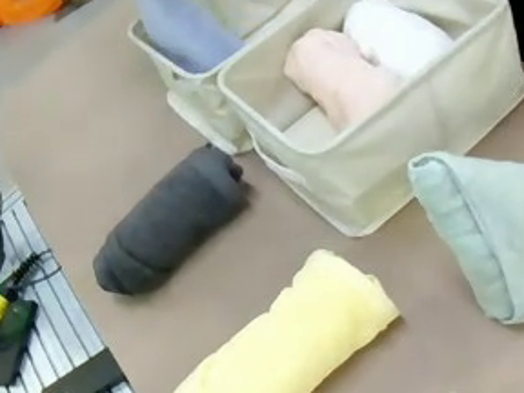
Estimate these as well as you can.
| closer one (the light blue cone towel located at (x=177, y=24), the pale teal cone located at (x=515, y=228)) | pale teal cone |
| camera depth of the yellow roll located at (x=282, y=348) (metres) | 0.583 |
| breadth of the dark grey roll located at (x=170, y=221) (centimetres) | 9.0 |
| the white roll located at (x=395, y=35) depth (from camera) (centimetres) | 72.5 |
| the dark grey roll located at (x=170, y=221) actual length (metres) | 0.215 |
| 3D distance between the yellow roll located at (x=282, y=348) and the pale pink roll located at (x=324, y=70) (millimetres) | 338 |
